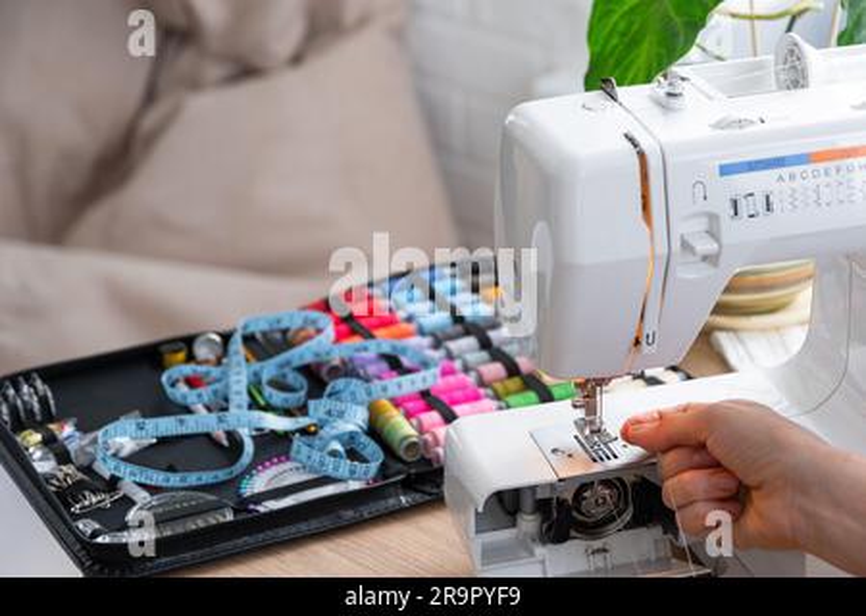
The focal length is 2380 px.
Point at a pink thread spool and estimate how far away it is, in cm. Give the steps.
Position in the image: (460, 410)
Edges: (412, 424), (495, 403)
Size in pixels = √((495 − 412)² + (424 − 403)²) = 86 px
Actual size ≈ 5.6 cm
Depth = focal length × actual size / size in pixels = 2380 × 5.6 / 86 = 155.0 cm
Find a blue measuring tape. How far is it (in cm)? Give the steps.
Position in the image: (293, 393)
Edges: (101, 443), (435, 370)
Size in pixels = √((435 − 101)² + (443 − 370)²) = 342 px
Actual size ≈ 23.0 cm
Depth = focal length × actual size / size in pixels = 2380 × 23.0 / 342 = 160.1 cm
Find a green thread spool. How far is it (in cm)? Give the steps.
Position in the image: (534, 397)
Edges: (507, 403), (576, 389)
Size in pixels = √((576 − 507)² + (403 − 389)²) = 70 px
Actual size ≈ 4.8 cm
Depth = focal length × actual size / size in pixels = 2380 × 4.8 / 70 = 163.2 cm
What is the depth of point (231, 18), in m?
1.974
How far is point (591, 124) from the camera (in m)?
1.326
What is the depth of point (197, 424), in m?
1.589
